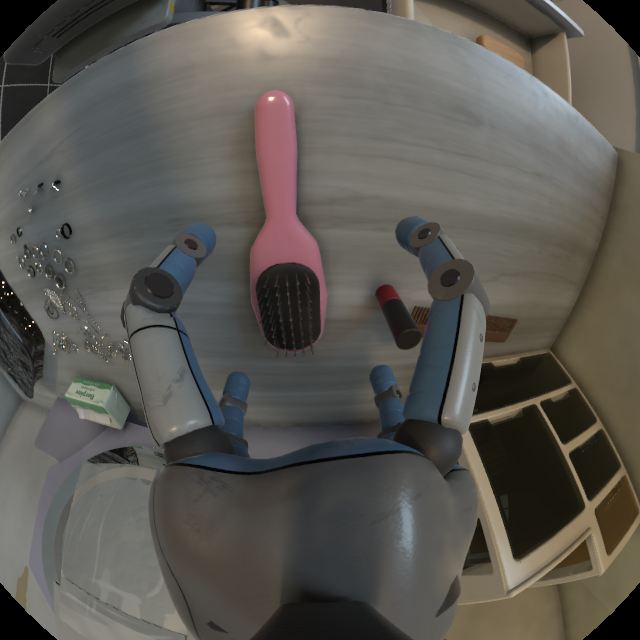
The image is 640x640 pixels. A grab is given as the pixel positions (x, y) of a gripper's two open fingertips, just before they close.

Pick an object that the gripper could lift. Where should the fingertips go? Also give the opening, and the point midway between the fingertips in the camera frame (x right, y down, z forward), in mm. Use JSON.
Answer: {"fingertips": [[242, 256], [335, 269]], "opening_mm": 80, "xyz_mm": [-26, -48, 202]}

